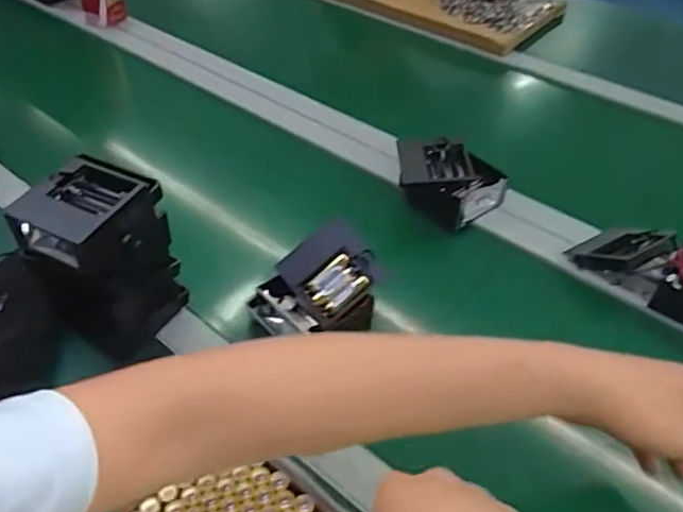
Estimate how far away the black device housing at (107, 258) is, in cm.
54.9
